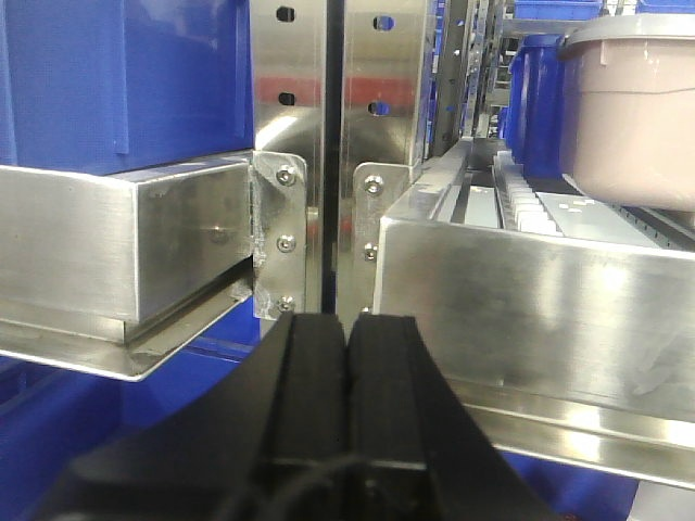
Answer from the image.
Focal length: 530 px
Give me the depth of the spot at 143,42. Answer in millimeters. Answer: 410 millimeters.
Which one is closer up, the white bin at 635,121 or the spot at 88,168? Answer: The spot at 88,168.
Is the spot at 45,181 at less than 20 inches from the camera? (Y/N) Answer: Y.
